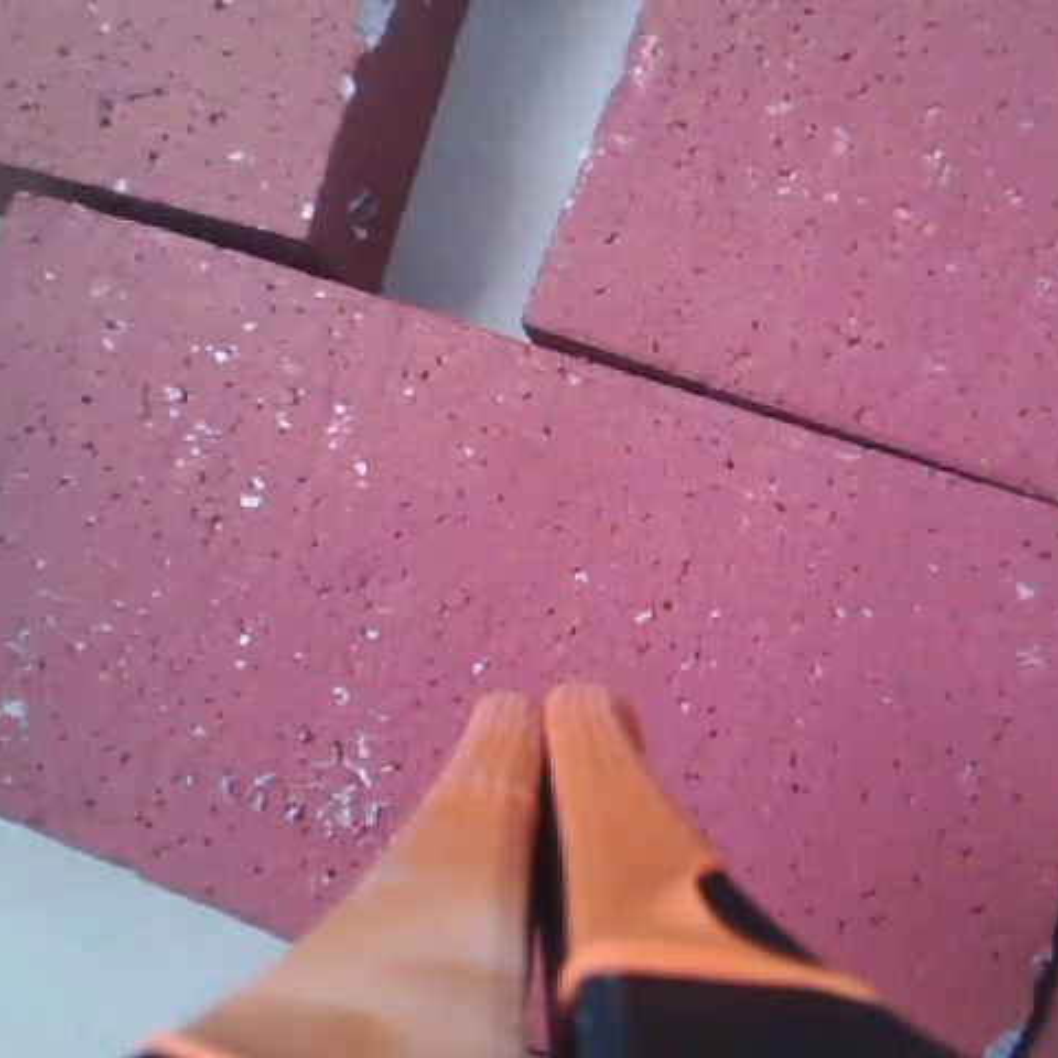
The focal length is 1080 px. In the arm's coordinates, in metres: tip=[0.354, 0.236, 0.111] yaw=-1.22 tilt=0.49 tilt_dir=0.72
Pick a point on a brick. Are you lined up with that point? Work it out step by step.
Brick: pixel (946, 232)
Spot straight below the gripper: (624, 704)
Gap right in the picture ≈ 0.058 m
Gap up in the picture ≈ 0.088 m
Picture right, in the arm's axes = (cos(yaw), sin(yaw)) = (cos(-1.22), sin(-1.22)) = (0.344, -0.939)
Picture up, in the arm's axes = (-sin(yaw), cos(yaw)) = (0.939, 0.344)
Move = gap right × picture right + gap up × picture up = 0.058 × (0.344, -0.939) + 0.088 × (0.939, 0.344) = (0.103, -0.024) m
Target = tip + move = (0.354, 0.236) + (0.103, -0.024) = (0.457, 0.212) m
Length of the move = √(0.103² + (-0.024)²) = 0.106 m
Lined up (within 0.02 m)? 0.106 ≥ 0.02, so no
